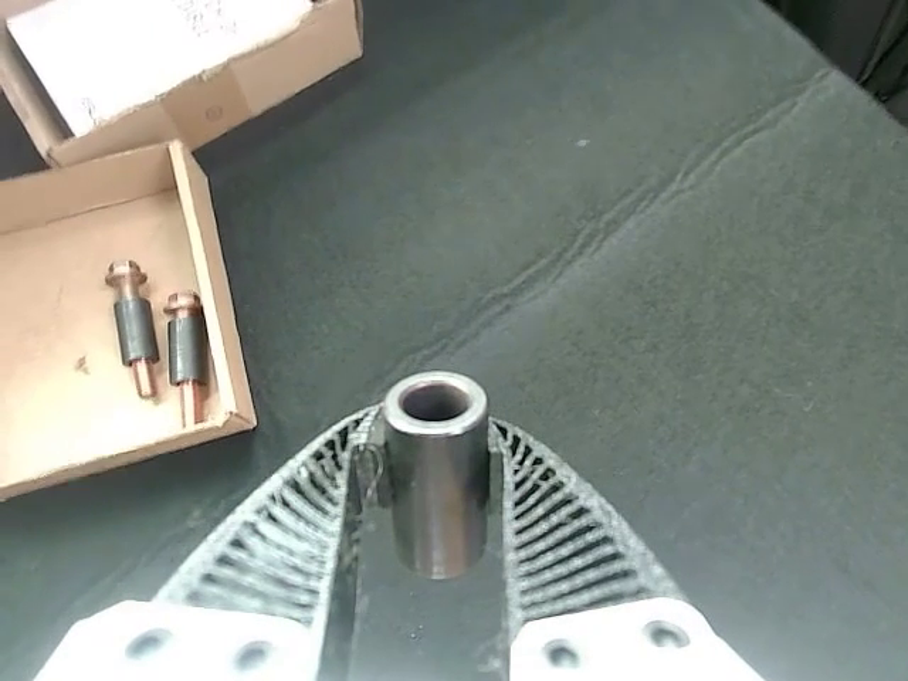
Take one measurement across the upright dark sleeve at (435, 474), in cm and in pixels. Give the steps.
Actual size ≈ 2.1 cm
Edge pixels: (379, 474), (490, 474)
Size in the image = 490 - 379 = 111 px
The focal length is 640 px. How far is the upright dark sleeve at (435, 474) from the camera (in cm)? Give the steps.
Distance = focal length * actual size / size in the image = 640 * 2.1 / 111 = 12.1 cm
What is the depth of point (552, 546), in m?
0.094
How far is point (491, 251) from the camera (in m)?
0.365
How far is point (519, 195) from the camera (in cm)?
37.6
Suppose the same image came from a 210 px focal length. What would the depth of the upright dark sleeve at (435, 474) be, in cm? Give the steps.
Distance = focal length * actual size / size in the image = 210 * 2.1 / 111 = 4.0 cm
